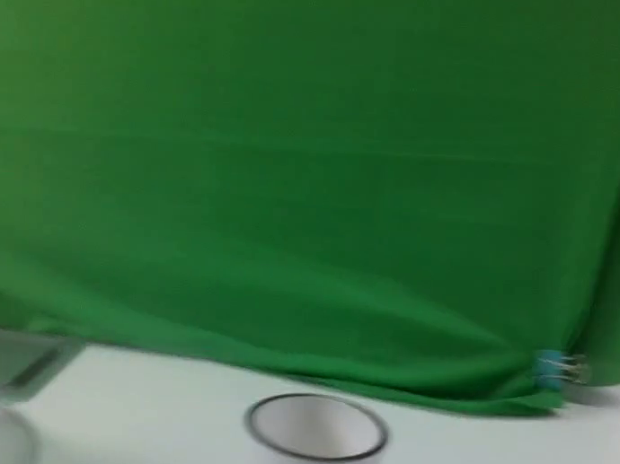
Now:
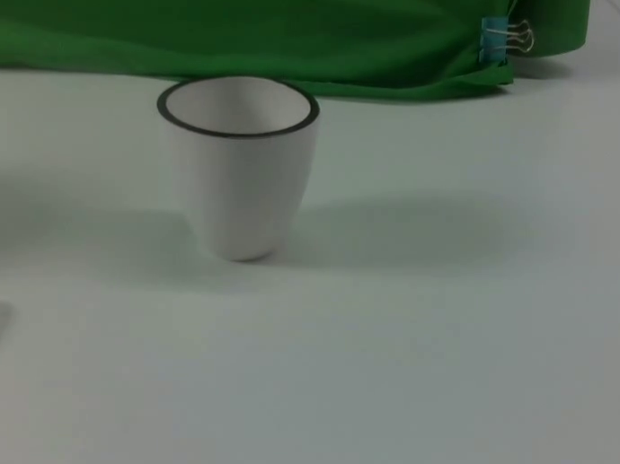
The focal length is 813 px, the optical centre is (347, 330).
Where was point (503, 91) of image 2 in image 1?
[555, 414]
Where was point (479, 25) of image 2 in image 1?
[534, 355]
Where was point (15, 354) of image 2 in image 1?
out of view
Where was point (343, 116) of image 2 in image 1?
[405, 424]
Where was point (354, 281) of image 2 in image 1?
out of view
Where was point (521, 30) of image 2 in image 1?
[575, 364]
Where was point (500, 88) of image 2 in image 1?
[552, 411]
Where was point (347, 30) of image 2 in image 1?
[414, 347]
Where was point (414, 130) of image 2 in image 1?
[469, 445]
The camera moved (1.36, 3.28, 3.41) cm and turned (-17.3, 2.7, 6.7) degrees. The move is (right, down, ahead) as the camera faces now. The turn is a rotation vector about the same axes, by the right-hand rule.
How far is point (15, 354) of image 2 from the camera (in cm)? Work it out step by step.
In image 1: out of view, so can't triangulate
Estimated depth: about 35.5 cm
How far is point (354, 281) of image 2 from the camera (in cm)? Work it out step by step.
In image 1: out of view, so can't triangulate
Estimated depth: about 42.0 cm
